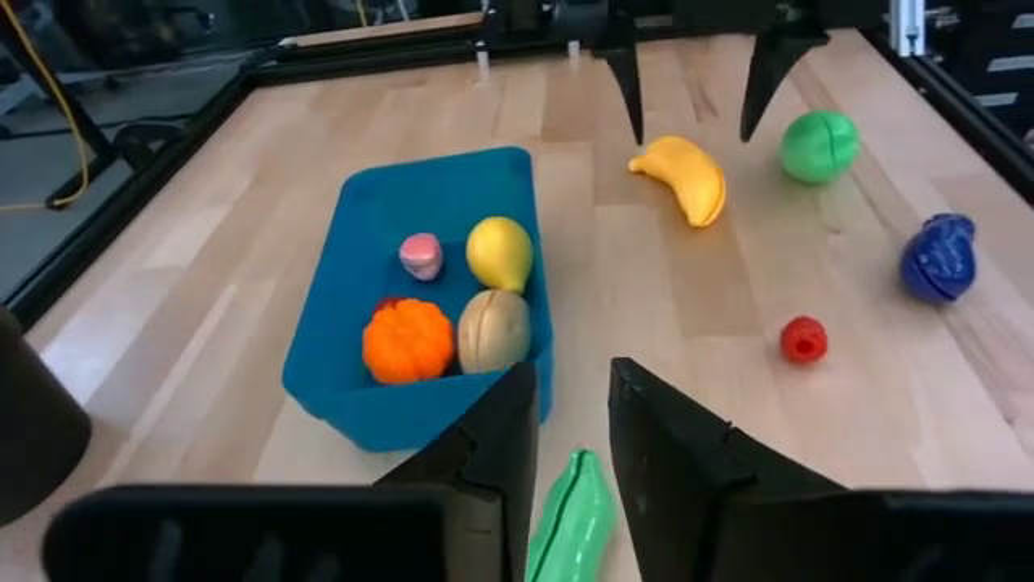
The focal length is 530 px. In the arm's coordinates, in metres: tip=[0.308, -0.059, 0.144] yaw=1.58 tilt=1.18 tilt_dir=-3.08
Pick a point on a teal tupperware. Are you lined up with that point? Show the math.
Teal tupperware: at (349, 350)
Spot straight below the gripper: below the picture
Gap right in the picture ≈ -0.128 m
Gap up in the picture ≈ 0.136 m
Picture right, in the arm's axes = (cos(yaw), sin(yaw)) = (cos(1.58), sin(1.58)) = (-0.009, 1.000)
Picture up, in the arm's axes = (-sin(yaw), cos(yaw)) = (-1.000, -0.009)
Move = gap right × picture right + gap up × picture up = -0.128 × (-0.009, 1.000) + 0.136 × (-1.000, -0.009) = (-0.135, -0.129) m
New position = tip + move = (0.308, -0.059) + (-0.135, -0.129) = (0.173, -0.188) m
Distance to move = √((-0.135)² + (-0.129)²) = 0.187 m
Lined up (within 0.02 m)? 0.187 ≥ 0.02, so no
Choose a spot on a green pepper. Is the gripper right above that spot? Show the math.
Green pepper: at (569, 510)
Spot straight below the gripper: below the picture
Gap right in the picture ≈ -0.005 m
Gap up in the picture ≈ 0.029 m
Picture right, in the arm's axes = (cos(yaw), sin(yaw)) = (cos(1.58), sin(1.58)) = (-0.009, 1.000)
Picture up, in the arm's axes = (-sin(yaw), cos(yaw)) = (-1.000, -0.009)
Move = gap right × picture right + gap up × picture up = -0.005 × (-0.009, 1.000) + 0.029 × (-1.000, -0.009) = (-0.029, -0.005) m
New position = tip + move = (0.308, -0.059) + (-0.029, -0.005) = (0.279, -0.064) m
Distance to move = √((-0.029)² + (-0.005)²) = 0.029 m
Lined up (within 0.02 m)? 0.029 ≥ 0.02, so no
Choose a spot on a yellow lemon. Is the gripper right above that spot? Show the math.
Yellow lemon: at (500, 253)
Spot straight below the gripper: below the picture
Gap right in the picture ≈ -0.037 m
Gap up in the picture ≈ 0.186 m
Picture right, in the arm's axes = (cos(yaw), sin(yaw)) = (cos(1.58), sin(1.58)) = (-0.009, 1.000)
Picture up, in the arm's axes = (-sin(yaw), cos(yaw)) = (-1.000, -0.009)
Move = gap right × picture right + gap up × picture up = -0.037 × (-0.009, 1.000) + 0.186 × (-1.000, -0.009) = (-0.186, -0.039) m
New position = tip + move = (0.308, -0.059) + (-0.186, -0.039) = (0.122, -0.098) m
Distance to move = √((-0.186)² + (-0.039)²) = 0.190 m
Lined up (within 0.02 m)? 0.190 ≥ 0.02, so no
